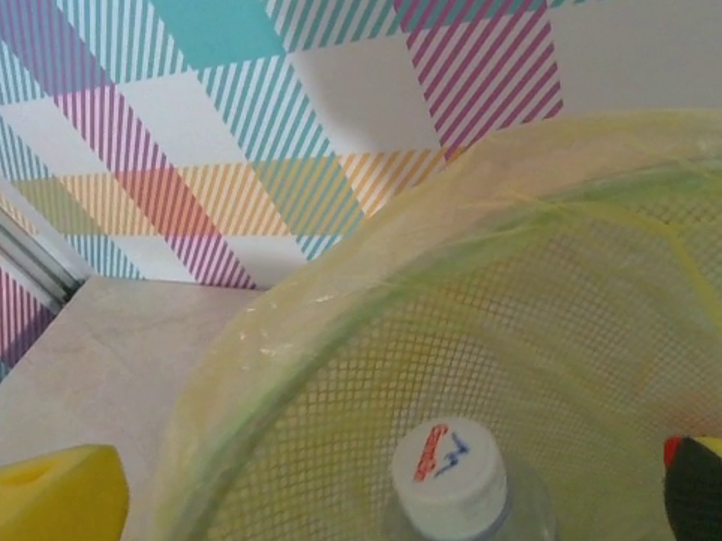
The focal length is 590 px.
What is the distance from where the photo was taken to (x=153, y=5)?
1.326 feet

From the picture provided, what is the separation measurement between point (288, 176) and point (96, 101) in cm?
17.9

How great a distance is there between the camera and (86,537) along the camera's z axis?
85mm

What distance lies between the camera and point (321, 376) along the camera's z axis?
0.525ft

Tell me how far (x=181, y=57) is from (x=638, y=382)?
37.6cm

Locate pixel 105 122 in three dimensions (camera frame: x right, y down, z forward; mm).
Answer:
(-226, -132, 526)

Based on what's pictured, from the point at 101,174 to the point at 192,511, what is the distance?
52.9cm

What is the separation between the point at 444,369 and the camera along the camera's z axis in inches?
7.42

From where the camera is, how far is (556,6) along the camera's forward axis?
30.4 centimetres

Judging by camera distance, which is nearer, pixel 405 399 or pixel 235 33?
pixel 405 399

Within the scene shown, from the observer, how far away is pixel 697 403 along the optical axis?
0.223m

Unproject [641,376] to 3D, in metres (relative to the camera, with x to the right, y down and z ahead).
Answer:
(0.106, 0.040, 0.217)

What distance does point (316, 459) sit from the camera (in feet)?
0.547

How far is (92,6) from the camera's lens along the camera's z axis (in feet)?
1.398

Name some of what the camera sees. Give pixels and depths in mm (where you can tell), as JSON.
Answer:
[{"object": "white cap", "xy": [450, 477]}, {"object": "bin", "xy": [589, 294], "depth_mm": 188}]

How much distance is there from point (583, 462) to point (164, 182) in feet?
1.482

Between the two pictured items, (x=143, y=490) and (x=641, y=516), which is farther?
(x=143, y=490)

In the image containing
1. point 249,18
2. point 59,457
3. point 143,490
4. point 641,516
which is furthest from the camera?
point 143,490
